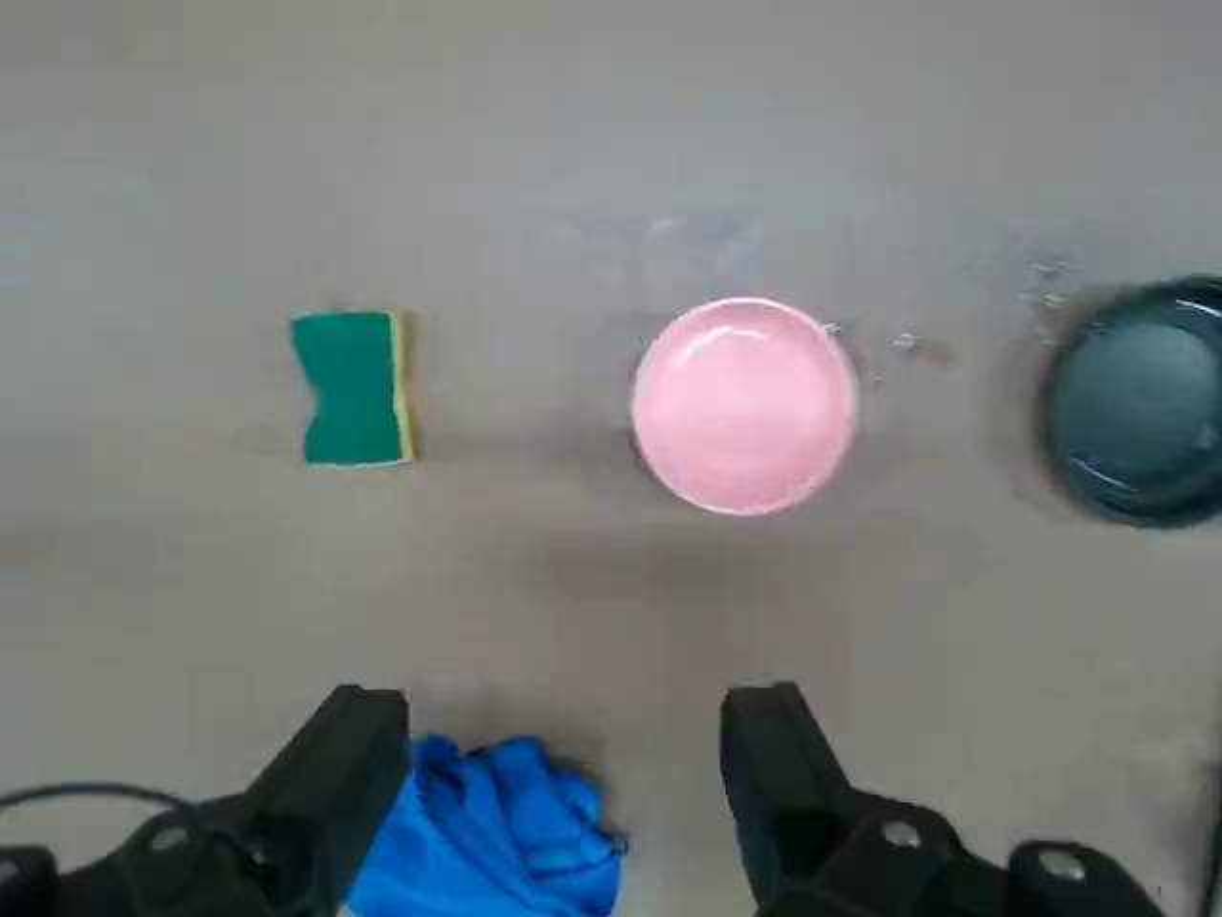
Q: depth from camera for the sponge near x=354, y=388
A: 0.492 m
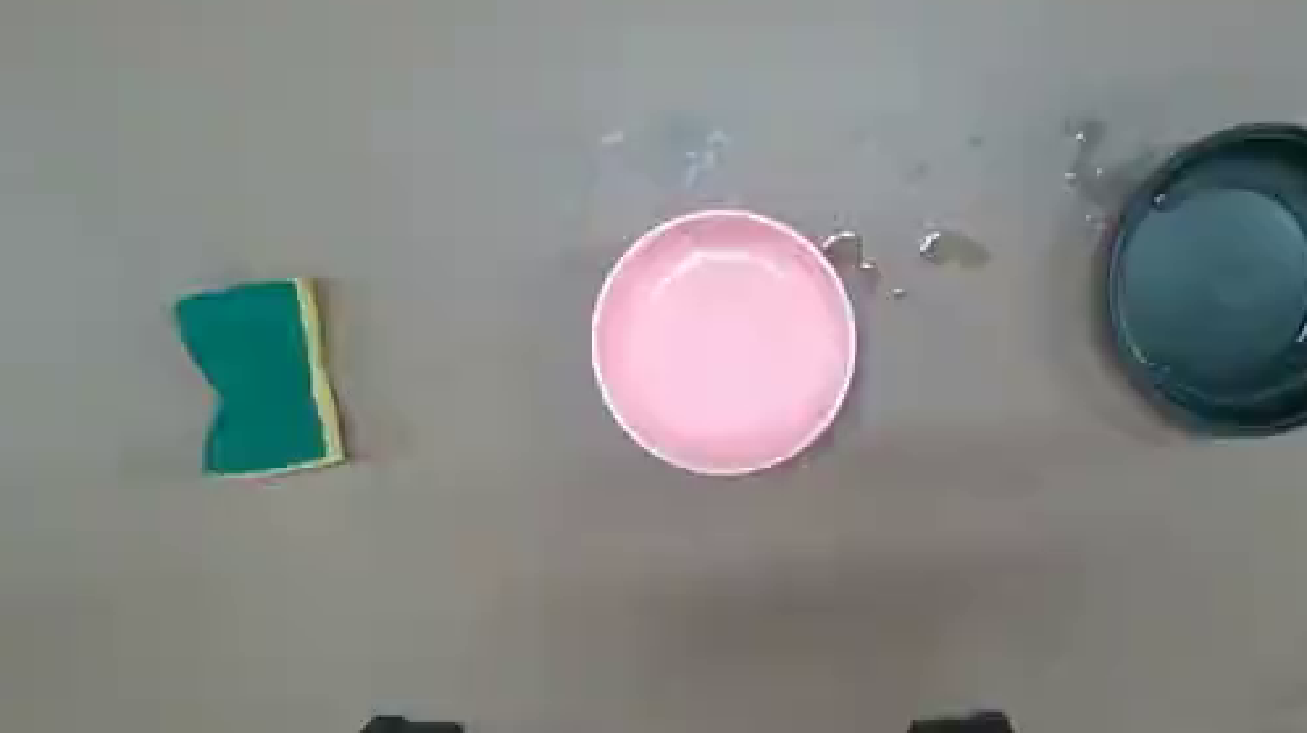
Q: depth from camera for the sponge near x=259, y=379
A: 0.552 m
